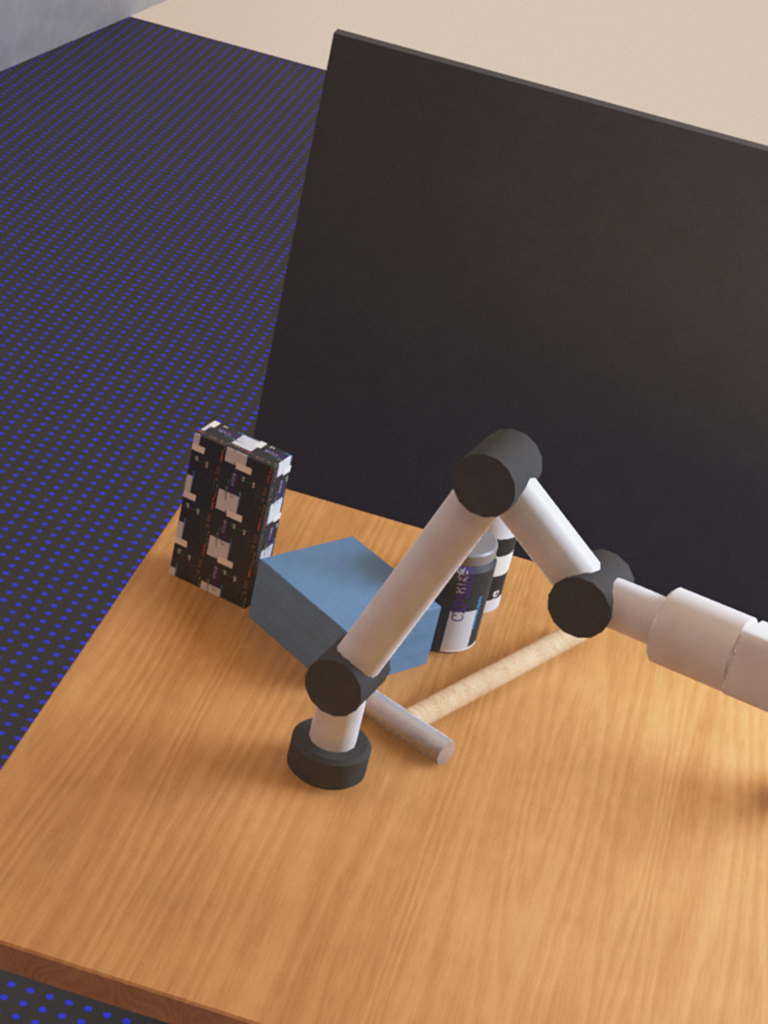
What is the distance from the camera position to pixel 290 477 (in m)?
2.856

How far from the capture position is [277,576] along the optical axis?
221.1 cm

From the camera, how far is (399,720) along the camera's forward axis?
2.117 m

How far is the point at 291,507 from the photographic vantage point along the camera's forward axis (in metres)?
2.479

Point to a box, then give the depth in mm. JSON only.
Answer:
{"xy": [229, 512], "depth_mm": 2237}

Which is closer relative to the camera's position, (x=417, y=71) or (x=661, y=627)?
(x=661, y=627)

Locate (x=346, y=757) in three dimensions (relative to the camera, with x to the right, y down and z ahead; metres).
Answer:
(-0.035, 0.228, 2.024)

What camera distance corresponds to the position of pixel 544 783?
6.936ft

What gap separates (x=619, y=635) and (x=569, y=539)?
0.533 meters

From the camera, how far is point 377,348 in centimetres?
274.6

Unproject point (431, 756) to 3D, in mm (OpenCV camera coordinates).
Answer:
(46, 235, 2098)

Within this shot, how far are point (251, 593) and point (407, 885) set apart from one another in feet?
1.461

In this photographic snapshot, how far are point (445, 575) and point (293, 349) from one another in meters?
0.917

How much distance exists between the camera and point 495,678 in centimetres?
221.9

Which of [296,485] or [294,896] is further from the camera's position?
[296,485]

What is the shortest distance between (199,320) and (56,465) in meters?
0.823

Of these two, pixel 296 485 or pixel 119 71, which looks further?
pixel 119 71

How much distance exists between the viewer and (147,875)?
73.87 inches
